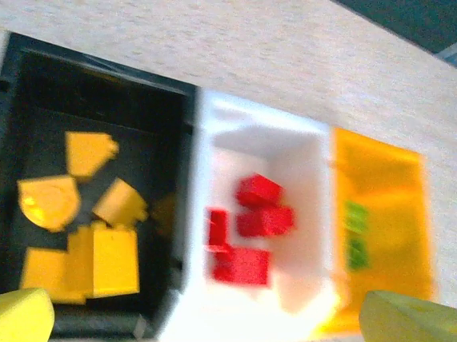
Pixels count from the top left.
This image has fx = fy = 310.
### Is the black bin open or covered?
The black bin is open at the top.

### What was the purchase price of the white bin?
The purchase price of the white bin cannot be determined from the photo.

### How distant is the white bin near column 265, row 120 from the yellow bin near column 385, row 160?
They're about 5.6 inches apart.

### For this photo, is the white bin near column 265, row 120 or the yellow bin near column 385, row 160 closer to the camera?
The white bin is closer.

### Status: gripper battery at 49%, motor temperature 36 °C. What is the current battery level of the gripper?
The gripper battery is at 49%.

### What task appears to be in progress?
Sorting blocks into bins by colour.

